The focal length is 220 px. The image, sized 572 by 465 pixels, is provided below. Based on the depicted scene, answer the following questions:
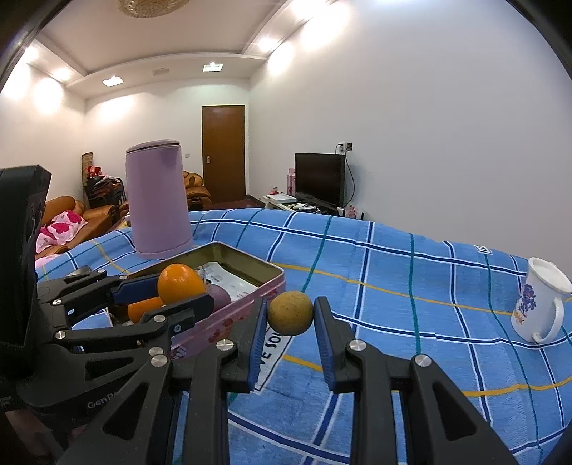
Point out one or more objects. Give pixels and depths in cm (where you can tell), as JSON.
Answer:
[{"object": "small tan round fruit", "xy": [290, 312], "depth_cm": 11.1}, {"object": "tin", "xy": [248, 303]}]

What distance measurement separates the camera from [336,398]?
147 millimetres

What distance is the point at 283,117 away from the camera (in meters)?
2.602

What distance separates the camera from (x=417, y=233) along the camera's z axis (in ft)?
4.178

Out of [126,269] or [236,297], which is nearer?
[236,297]

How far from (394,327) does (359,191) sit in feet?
5.363

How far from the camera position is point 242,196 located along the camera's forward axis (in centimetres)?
443.6

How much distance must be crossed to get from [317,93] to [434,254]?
2.245m

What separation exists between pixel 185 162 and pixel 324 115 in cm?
297.6

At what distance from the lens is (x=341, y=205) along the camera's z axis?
5.745 ft

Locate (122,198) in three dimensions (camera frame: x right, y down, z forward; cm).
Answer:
(-297.4, -85.5, 302.3)

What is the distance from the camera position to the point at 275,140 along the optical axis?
2926 millimetres

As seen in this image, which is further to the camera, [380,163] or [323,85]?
[323,85]

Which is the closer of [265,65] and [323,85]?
[323,85]

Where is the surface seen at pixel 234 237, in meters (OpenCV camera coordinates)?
(-0.107, -0.018, 0.422)

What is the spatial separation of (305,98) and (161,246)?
2.423 m

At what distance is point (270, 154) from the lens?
124.06 inches

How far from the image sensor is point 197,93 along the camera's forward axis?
3269 millimetres
